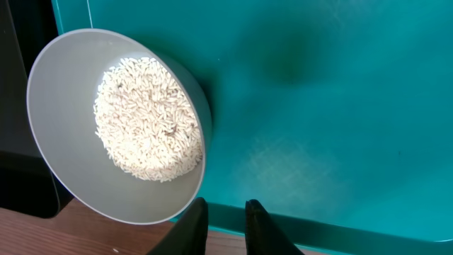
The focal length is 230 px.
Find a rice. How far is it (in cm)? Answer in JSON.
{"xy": [148, 131], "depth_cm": 15.8}
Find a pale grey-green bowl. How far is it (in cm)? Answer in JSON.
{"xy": [132, 200], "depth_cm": 16.5}
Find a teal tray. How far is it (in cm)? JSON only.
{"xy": [323, 73], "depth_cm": 13.6}
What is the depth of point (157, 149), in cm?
16.2
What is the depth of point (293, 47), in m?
0.136
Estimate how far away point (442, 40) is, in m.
0.117
